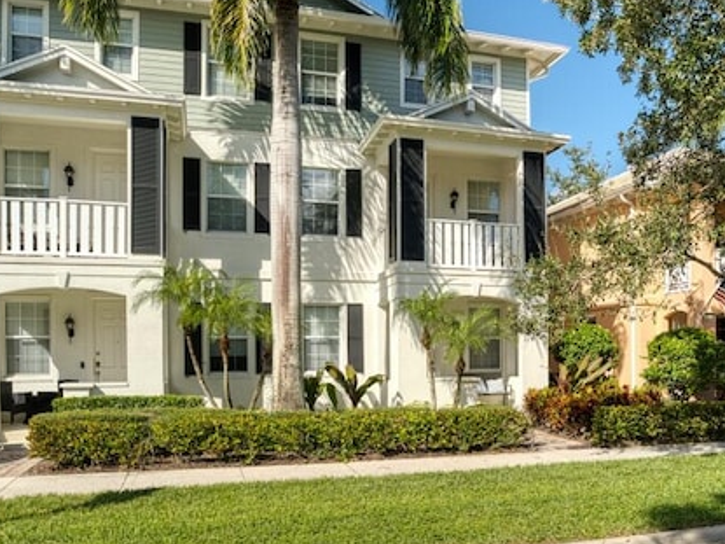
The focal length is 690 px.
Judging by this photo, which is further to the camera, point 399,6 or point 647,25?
point 399,6

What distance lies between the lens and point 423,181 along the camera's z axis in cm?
1482

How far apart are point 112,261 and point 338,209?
4999mm

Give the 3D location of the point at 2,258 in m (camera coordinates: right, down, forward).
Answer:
(-6.39, -0.23, 12.98)

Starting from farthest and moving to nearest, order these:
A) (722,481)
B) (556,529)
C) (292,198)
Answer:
(292,198) > (722,481) > (556,529)

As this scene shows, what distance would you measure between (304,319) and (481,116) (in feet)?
19.9

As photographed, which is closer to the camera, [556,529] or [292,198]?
[556,529]

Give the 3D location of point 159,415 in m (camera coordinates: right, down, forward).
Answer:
(-3.01, 2.16, 10.53)

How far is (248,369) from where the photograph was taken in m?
15.2

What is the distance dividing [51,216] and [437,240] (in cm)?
755

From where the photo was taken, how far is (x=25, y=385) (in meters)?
14.6

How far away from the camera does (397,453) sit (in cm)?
1078

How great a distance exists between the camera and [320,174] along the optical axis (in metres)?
16.0

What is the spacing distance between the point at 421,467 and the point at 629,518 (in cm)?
370

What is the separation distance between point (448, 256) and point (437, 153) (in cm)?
241

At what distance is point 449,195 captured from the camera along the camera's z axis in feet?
54.6

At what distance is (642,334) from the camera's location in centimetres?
1929

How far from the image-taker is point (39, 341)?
49.1 ft

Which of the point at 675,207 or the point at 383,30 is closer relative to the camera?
the point at 675,207

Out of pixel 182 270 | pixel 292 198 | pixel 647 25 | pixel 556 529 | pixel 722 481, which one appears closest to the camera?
pixel 556 529

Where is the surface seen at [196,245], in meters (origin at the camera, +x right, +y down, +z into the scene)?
(-3.49, -0.54, 15.08)

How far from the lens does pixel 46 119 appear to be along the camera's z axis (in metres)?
13.7

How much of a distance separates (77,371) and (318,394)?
5.30 m
